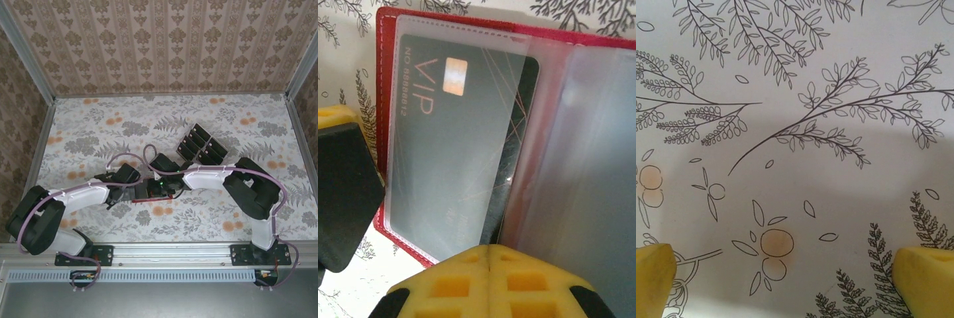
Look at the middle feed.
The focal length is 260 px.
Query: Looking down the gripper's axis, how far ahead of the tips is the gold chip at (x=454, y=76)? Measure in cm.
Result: 2.0
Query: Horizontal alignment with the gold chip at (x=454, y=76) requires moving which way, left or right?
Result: left
